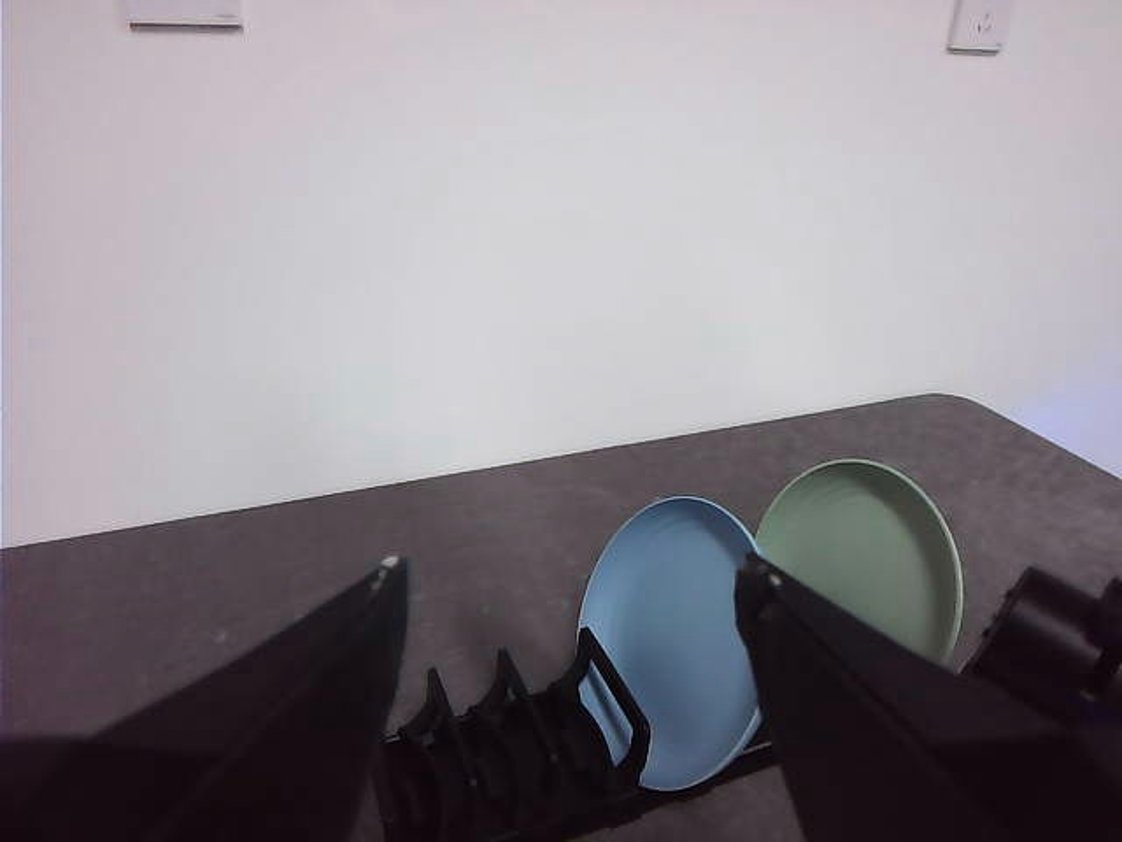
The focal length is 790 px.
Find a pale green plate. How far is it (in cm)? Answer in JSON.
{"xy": [865, 558], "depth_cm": 63.9}
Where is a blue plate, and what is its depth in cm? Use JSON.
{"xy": [675, 639], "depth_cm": 59.2}
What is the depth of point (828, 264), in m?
1.023
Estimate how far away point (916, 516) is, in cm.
60.2
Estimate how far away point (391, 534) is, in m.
0.829
